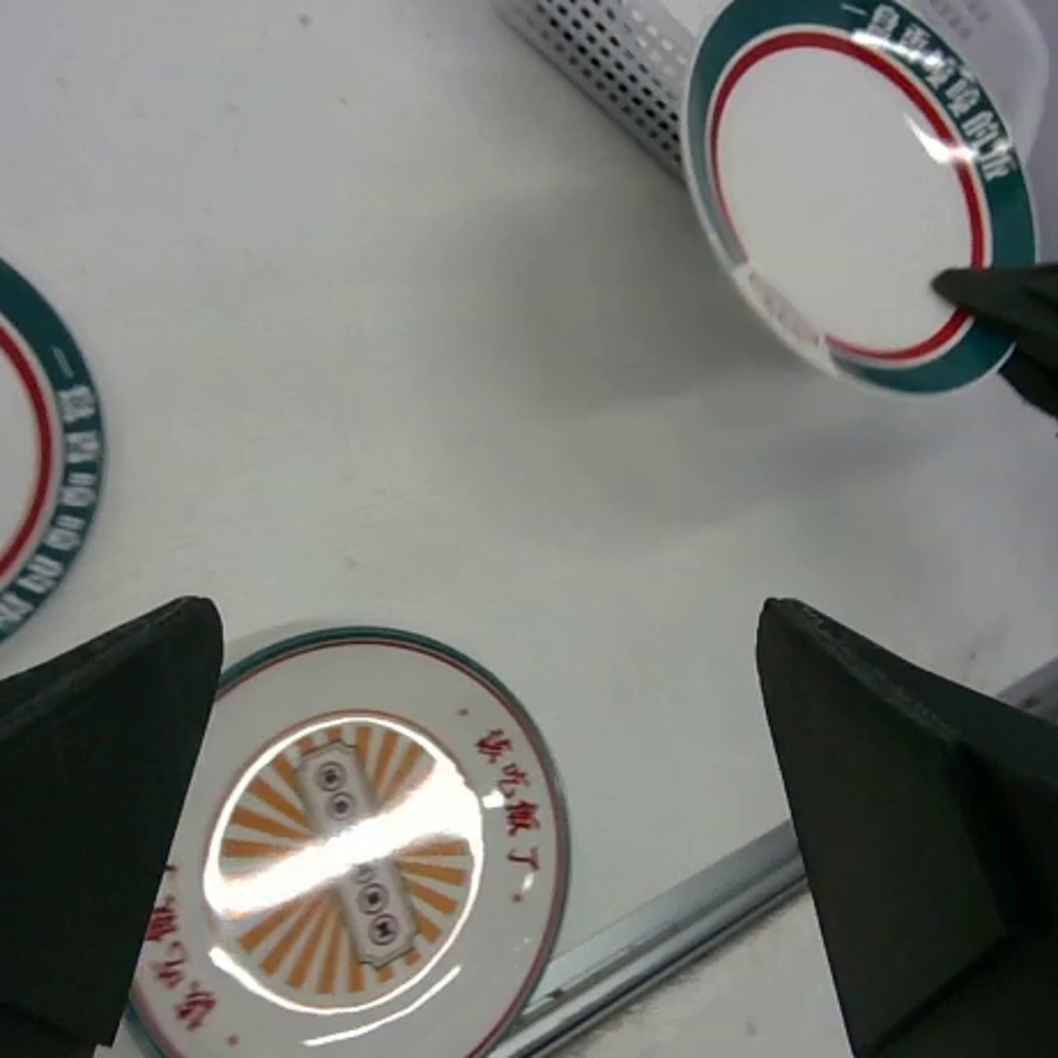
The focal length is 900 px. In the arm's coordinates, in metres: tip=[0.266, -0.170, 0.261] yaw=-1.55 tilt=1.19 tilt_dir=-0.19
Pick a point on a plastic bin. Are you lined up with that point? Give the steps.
Plastic bin: pixel (635, 49)
Spot straight below the gripper: (225, 695)
Gap right in the picture ≈ 0.166 m
Gap up in the picture ≈ 0.328 m
Picture right, in the arm's axes = (cos(yaw), sin(yaw)) = (cos(-1.55), sin(-1.55)) = (0.021, -1.000)
Picture up, in the arm's axes = (-sin(yaw), cos(yaw)) = (1.000, 0.021)
Move = gap right * picture right + gap up * picture up = 0.166 * (0.021, -1.000) + 0.328 * (1.000, 0.021) = (0.331, -0.159) m
Target = tip + move = (0.266, -0.170) + (0.331, -0.159) = (0.597, -0.329) m
Length of the move = sqrt(0.331^2 + (-0.159)^2) = 0.367 m
Lined up (within 0.02 m)? 0.367 >= 0.02, so no
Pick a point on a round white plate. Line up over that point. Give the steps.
Round white plate: pixel (859, 173)
Spot straight below the gripper: (225, 695)
Gap right in the picture ≈ 0.236 m
Gap up in the picture ≈ 0.232 m
Picture right, in the arm's axes = (cos(yaw), sin(yaw)) = (cos(-1.55), sin(-1.55)) = (0.021, -1.000)
Picture up, in the arm's axes = (-sin(yaw), cos(yaw)) = (1.000, 0.021)
Move = gap right * picture right + gap up * picture up = 0.236 * (0.021, -1.000) + 0.232 * (1.000, 0.021) = (0.237, -0.231) m
Target = tip + move = (0.266, -0.170) + (0.237, -0.231) = (0.503, -0.401) m
Length of the move = sqrt(0.237^2 + (-0.231)^2) = 0.331 m
Lined up to begin with (within 0.02 m)? 0.331 >= 0.02, so no
